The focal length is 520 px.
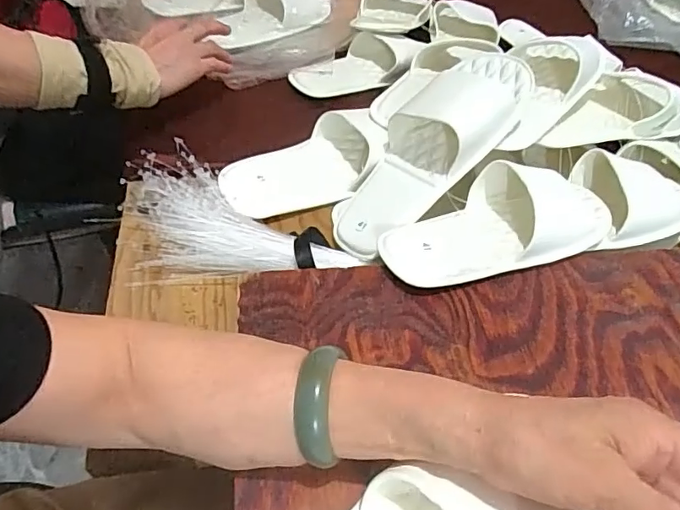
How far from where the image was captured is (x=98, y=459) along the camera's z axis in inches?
14.53

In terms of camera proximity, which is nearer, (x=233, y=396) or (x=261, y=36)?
(x=233, y=396)

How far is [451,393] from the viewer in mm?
259

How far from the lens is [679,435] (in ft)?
0.724

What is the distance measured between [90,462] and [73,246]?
0.472 metres

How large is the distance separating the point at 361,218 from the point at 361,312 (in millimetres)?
125

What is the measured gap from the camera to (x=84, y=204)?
746mm

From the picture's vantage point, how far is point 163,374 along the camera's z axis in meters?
0.300

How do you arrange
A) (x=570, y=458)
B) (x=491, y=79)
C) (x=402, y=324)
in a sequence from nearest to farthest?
(x=570, y=458) < (x=402, y=324) < (x=491, y=79)

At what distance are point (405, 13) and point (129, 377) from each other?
0.733 metres

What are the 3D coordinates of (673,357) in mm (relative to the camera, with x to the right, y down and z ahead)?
(260, 80, 384)

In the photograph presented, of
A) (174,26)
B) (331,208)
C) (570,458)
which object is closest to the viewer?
(570,458)

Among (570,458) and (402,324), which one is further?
(402,324)

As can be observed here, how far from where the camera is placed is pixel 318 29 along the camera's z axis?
0.789 meters

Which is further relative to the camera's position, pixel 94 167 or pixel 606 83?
pixel 94 167

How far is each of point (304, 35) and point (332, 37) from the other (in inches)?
1.59

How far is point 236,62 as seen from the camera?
0.713m

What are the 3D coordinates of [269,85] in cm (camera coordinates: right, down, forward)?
(-9.3, -22.5, 69.8)

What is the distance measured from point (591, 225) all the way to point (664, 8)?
76.4 centimetres

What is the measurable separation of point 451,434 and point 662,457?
94 millimetres

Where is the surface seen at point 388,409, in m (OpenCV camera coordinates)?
(0.025, 0.079, 0.263)

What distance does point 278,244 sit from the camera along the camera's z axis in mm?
478

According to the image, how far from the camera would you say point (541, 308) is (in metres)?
0.410
